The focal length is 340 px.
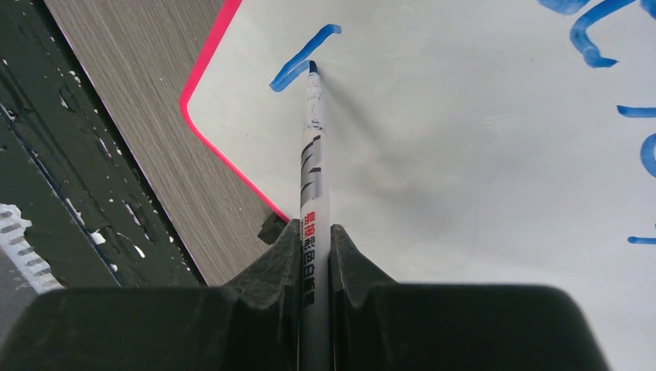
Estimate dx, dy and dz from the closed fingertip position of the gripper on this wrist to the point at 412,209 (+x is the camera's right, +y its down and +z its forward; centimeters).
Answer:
(5.0, -0.8, 2.8)

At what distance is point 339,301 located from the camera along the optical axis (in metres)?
0.07

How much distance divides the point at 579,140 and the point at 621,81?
0.85 inches

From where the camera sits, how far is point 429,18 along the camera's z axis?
4.14 inches

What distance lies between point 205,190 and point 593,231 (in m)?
0.25

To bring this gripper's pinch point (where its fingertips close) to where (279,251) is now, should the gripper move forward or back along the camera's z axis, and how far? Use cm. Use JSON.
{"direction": "back", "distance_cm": 4.2}

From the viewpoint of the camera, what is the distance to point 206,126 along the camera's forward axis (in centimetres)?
22.1

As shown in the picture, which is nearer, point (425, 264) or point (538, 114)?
point (538, 114)

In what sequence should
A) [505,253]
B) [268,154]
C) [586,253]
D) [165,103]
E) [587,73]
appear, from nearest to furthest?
[587,73] < [586,253] < [505,253] < [268,154] < [165,103]

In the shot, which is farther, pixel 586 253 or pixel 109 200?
pixel 109 200

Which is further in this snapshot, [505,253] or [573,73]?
[505,253]

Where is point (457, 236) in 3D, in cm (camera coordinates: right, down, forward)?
(7.0, 2.5, 17.6)

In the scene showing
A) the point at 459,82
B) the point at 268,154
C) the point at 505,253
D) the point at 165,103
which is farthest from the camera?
the point at 165,103

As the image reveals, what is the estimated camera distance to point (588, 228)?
130 mm

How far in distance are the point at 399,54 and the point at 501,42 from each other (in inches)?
1.29

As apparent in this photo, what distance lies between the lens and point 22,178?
9.96 inches

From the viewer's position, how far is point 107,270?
0.28 metres

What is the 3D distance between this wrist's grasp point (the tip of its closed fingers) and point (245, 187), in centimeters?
14.2

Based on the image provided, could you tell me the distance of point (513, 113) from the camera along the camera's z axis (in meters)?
0.11

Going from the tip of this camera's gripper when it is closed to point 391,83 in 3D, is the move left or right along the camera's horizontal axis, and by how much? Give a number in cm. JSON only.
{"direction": "right", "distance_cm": 2.9}

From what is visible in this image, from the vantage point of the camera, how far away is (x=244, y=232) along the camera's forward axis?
287 millimetres

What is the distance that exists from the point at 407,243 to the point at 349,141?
3.12 inches

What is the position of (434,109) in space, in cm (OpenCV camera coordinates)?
(4.2, -3.1, 12.7)

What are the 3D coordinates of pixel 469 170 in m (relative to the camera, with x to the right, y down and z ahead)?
(0.061, -0.008, 0.140)

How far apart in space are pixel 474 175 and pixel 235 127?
13.8 centimetres

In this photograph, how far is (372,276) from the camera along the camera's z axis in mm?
87
